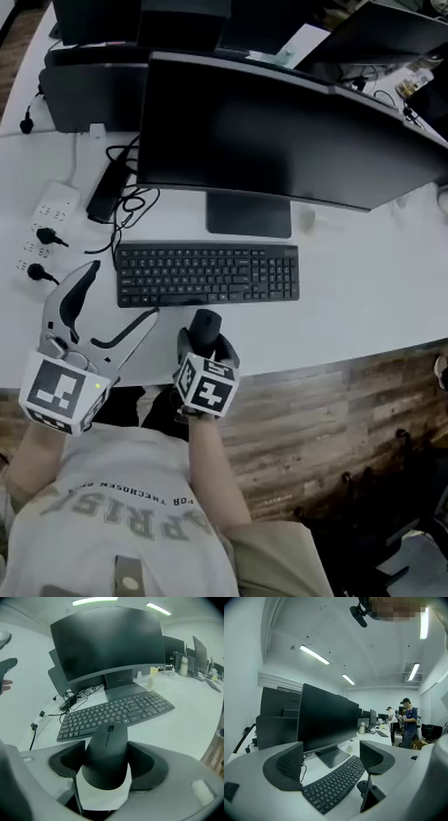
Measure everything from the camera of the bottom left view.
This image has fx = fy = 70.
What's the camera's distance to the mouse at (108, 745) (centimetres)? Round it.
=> It's 9 centimetres away.
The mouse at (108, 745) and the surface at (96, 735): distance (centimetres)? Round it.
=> Close to 3 centimetres.
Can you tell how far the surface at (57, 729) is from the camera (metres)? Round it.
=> It's 0.21 metres away.
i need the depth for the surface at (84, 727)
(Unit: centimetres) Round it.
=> That's 19 centimetres.
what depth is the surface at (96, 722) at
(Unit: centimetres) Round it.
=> Maybe 20 centimetres.
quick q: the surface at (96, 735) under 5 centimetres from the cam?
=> no
